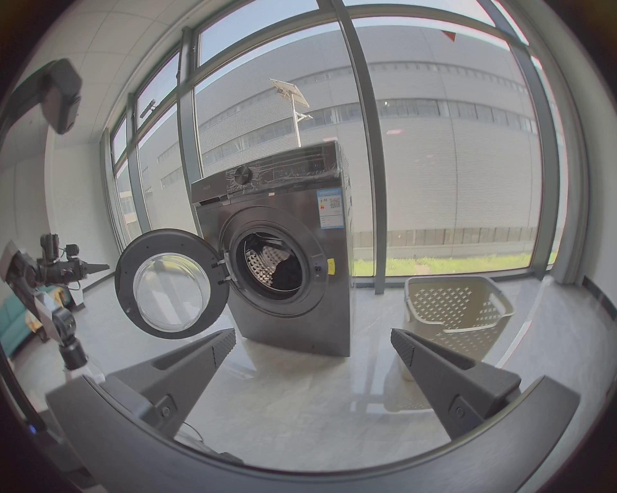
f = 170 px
Of the two, point (198, 170) and point (298, 273), the one nearest the camera is point (298, 273).
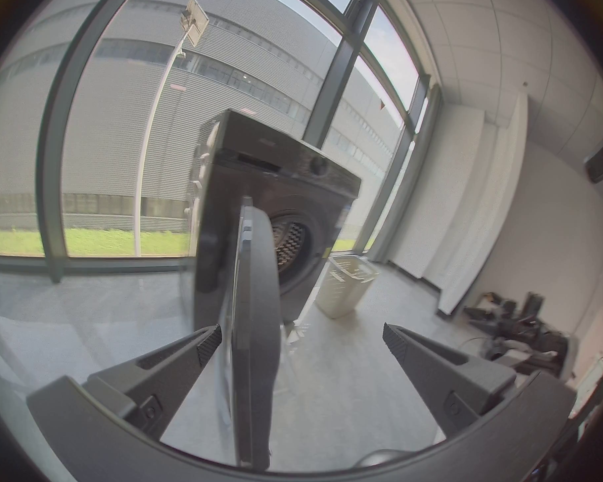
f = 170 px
Of the two, point (296, 256) and point (357, 241), the one nearest the camera is point (296, 256).
